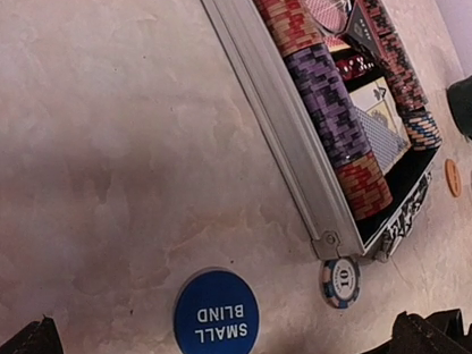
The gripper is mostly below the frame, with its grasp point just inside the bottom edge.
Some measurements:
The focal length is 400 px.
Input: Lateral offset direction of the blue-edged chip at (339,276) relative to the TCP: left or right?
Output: right
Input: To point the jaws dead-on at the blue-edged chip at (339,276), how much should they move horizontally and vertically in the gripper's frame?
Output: right 3 inches and down 4 inches
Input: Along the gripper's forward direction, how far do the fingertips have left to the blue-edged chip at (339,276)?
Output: roughly 5 inches
